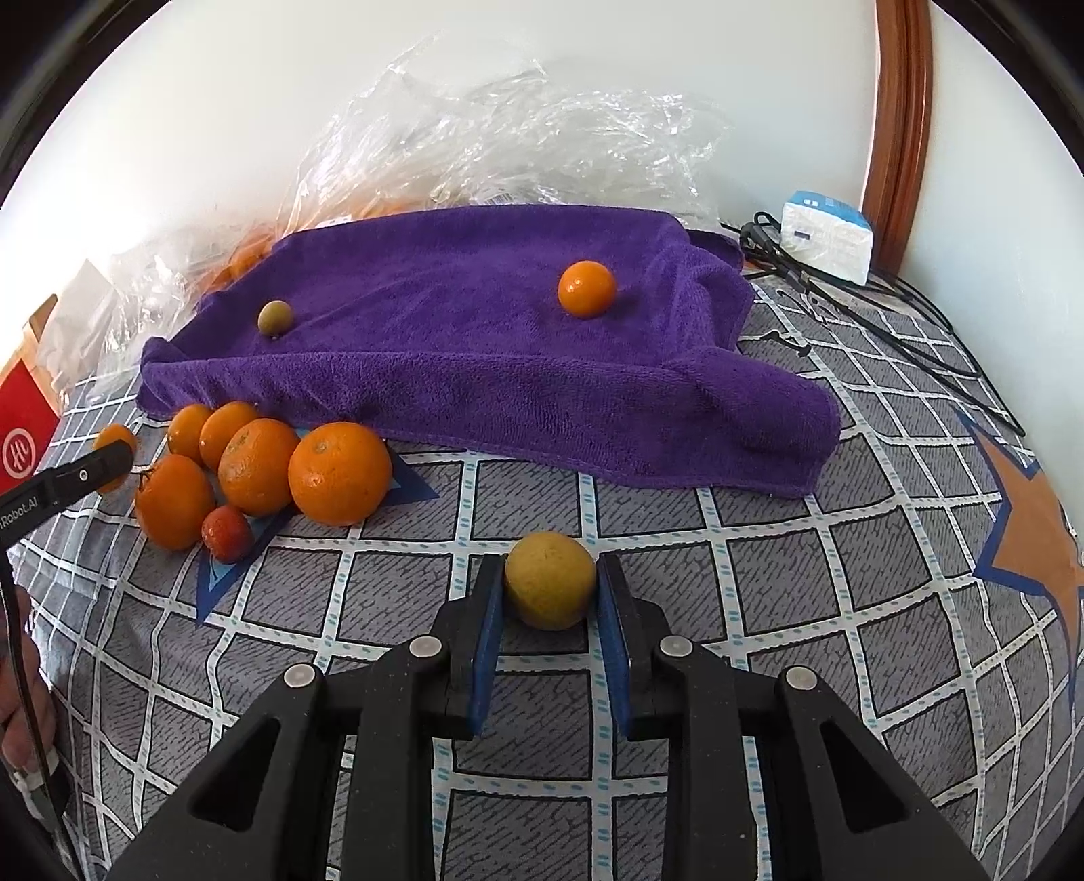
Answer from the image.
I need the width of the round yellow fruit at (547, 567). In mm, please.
Around 23 mm across.
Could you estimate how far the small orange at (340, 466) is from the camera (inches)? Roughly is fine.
The small orange at (340, 466) sits about 5 in away.
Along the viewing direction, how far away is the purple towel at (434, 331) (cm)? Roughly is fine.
Around 21 cm.
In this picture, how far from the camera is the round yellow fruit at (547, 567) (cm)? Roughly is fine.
10 cm.
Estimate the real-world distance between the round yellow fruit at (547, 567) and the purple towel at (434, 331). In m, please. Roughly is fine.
I get 0.16 m.
